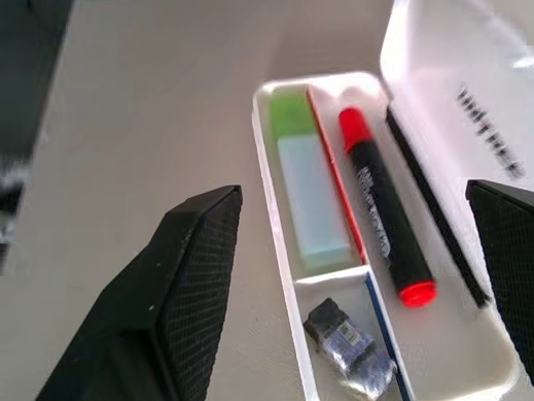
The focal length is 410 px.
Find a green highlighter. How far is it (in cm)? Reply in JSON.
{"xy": [323, 243], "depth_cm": 20.8}
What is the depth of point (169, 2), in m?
0.346
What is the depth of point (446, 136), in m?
0.219
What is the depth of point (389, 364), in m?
0.165
